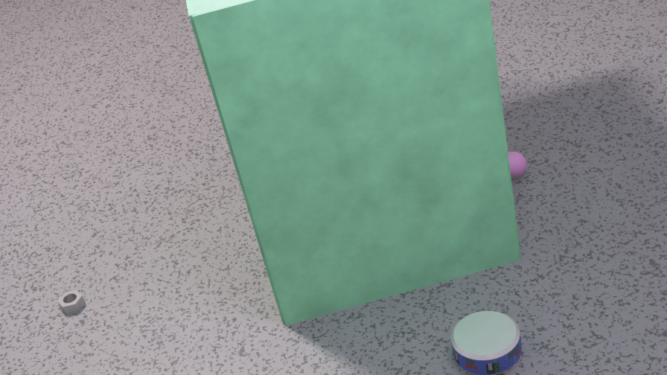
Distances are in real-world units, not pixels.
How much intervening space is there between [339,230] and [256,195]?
0.12 metres

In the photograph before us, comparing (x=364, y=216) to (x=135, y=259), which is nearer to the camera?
(x=364, y=216)

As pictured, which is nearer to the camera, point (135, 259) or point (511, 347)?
point (511, 347)

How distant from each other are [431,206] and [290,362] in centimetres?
27.2

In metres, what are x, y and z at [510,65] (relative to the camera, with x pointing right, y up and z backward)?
(0.309, 0.212, -1.880)

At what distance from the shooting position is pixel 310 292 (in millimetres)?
1431

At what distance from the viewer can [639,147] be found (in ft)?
5.31

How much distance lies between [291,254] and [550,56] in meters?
0.73

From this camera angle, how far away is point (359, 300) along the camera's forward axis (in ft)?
4.77

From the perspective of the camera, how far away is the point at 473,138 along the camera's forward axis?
1.34 meters

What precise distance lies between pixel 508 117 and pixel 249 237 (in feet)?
1.54

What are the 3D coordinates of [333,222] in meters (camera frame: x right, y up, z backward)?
(0.000, -0.044, -1.374)

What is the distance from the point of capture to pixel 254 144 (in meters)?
1.29

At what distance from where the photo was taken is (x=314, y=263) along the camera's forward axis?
1.41m

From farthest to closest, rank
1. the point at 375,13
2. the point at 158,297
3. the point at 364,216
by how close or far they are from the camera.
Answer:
the point at 158,297, the point at 364,216, the point at 375,13

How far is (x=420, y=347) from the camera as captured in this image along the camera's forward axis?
4.500 ft

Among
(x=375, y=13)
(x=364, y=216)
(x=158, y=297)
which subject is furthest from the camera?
(x=158, y=297)

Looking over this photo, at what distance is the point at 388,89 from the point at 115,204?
0.67 m

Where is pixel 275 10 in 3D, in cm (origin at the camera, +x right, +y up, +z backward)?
(-6.5, 19.7, -119.8)

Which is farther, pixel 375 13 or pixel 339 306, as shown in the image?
pixel 339 306

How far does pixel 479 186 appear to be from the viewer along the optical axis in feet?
4.55

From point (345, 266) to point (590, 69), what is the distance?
0.66 m

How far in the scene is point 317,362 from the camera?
4.548ft
